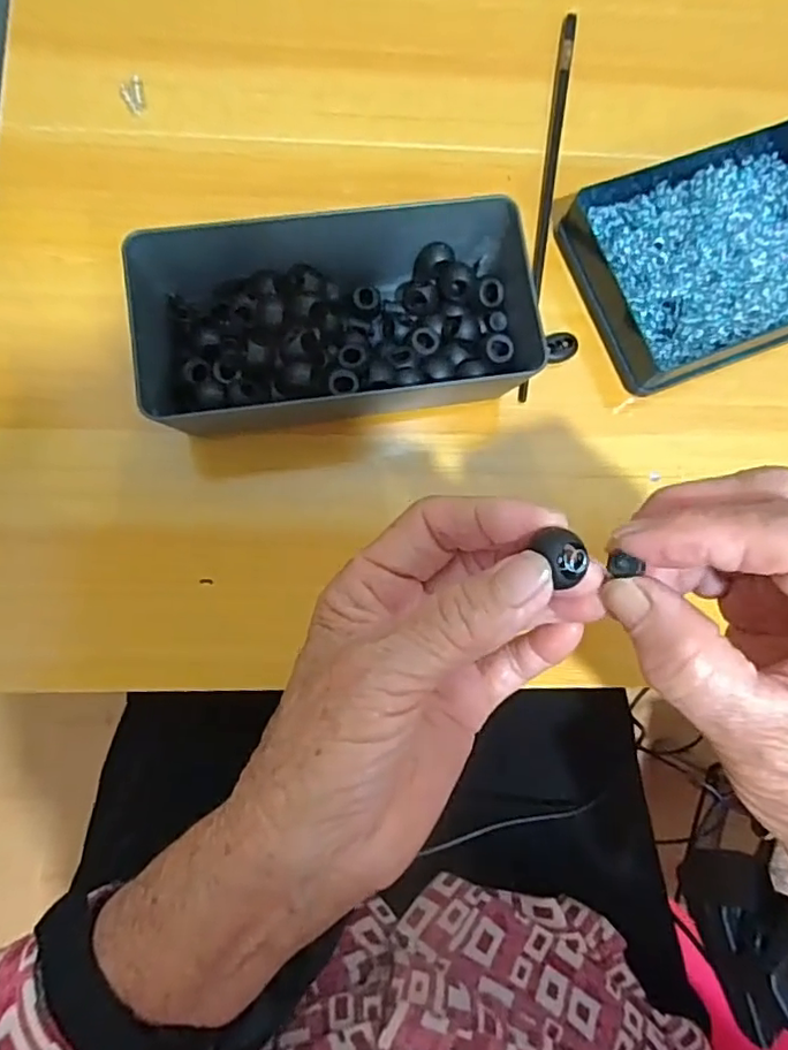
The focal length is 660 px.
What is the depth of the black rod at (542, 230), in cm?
36.9
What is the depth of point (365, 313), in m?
0.30
